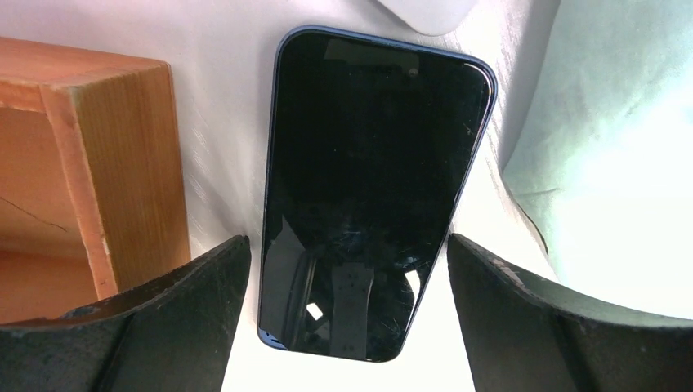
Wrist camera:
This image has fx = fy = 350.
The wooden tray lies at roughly 9.3 cm from the camera.
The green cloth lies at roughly 10.3 cm from the camera.
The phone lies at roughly 13.1 cm from the camera.
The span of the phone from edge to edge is 7.2 cm.
